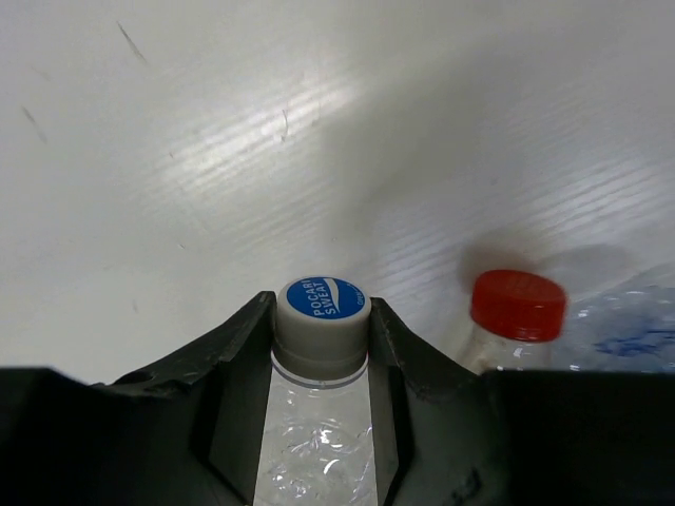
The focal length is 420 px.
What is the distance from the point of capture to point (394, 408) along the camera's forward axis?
6.7 cm

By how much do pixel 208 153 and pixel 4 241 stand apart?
129 millimetres

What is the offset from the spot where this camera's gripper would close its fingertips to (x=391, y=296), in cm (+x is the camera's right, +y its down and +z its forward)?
(3.4, 0.4, 6.6)

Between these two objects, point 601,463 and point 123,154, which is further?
point 123,154

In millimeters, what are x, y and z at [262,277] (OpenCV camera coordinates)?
(-40, 11, 218)

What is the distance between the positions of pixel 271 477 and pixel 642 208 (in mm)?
265

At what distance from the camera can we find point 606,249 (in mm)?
196

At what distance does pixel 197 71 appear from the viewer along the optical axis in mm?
180

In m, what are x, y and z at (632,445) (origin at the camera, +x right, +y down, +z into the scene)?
(0.022, 0.014, 0.030)

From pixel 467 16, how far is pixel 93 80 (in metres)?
0.165

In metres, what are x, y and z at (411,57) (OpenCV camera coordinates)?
(0.031, -0.083, 0.171)

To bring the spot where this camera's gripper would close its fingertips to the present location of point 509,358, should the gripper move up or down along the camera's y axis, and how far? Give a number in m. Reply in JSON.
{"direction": "down", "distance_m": 0.029}

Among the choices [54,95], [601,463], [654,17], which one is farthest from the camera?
[54,95]

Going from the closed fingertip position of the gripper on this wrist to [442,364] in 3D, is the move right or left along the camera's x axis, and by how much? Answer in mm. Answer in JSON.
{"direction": "right", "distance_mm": 27}

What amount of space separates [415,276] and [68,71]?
0.188 metres

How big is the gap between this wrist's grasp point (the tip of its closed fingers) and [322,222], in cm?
6.3

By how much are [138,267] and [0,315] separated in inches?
3.89

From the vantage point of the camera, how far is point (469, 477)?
0.137 ft

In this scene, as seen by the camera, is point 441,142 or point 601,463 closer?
point 601,463

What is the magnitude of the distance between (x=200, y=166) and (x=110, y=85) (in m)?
0.052

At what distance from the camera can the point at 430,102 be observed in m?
0.177

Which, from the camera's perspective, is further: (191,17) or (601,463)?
(191,17)

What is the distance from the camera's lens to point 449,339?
0.222 meters

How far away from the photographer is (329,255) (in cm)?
20.9

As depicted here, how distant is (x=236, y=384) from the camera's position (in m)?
0.086

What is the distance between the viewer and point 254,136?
7.45 inches

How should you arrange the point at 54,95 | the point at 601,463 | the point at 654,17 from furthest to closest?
the point at 54,95 > the point at 654,17 > the point at 601,463
